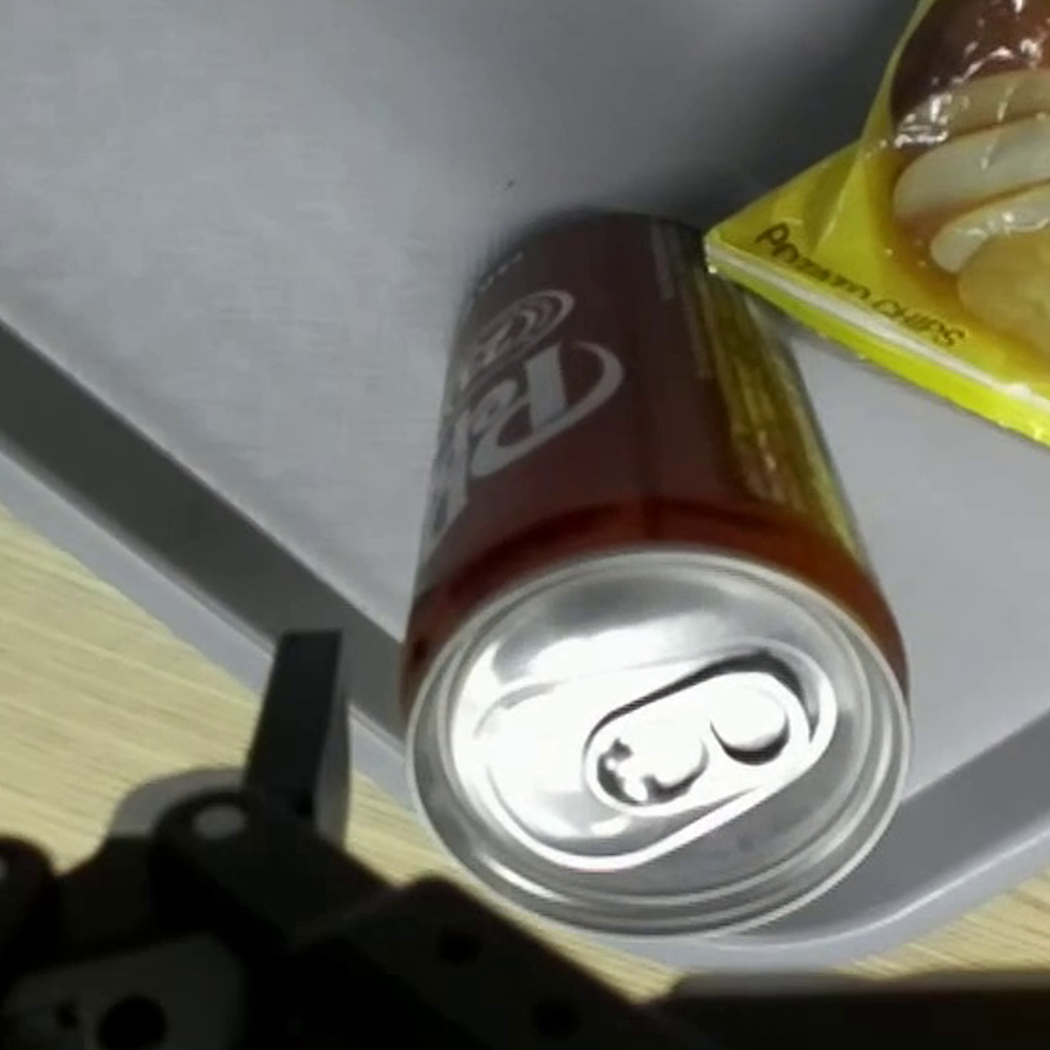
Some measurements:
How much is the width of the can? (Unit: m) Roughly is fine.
0.05

